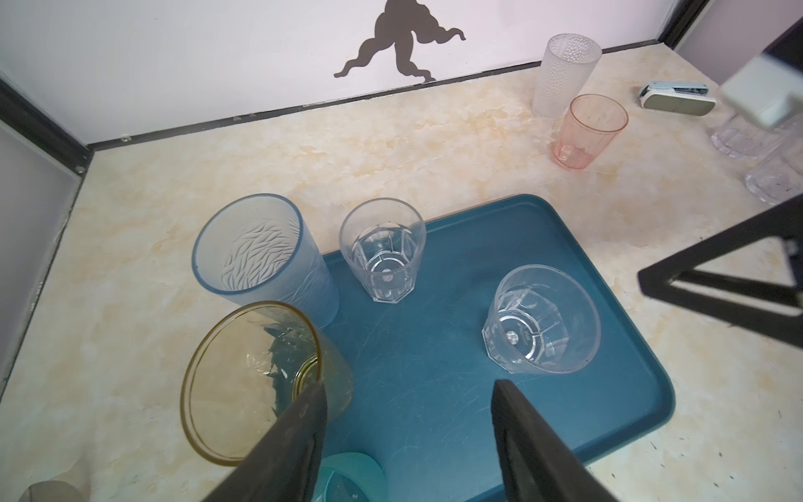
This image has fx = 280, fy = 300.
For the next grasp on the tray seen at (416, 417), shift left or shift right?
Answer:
right
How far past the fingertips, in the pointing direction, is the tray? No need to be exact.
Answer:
about 110 mm
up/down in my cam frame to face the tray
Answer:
down
